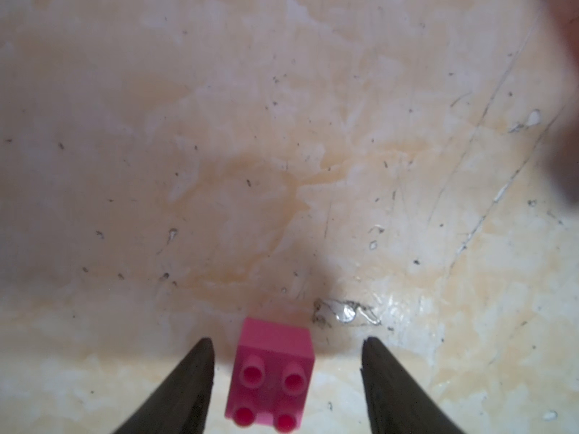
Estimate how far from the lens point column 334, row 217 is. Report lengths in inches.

approx. 4.4 in

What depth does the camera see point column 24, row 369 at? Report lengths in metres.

approx. 0.114 m

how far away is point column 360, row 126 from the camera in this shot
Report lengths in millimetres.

approx. 106 mm

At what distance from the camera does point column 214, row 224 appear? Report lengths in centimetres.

approx. 10.9 cm

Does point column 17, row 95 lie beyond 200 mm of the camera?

no

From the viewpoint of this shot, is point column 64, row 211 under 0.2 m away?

yes

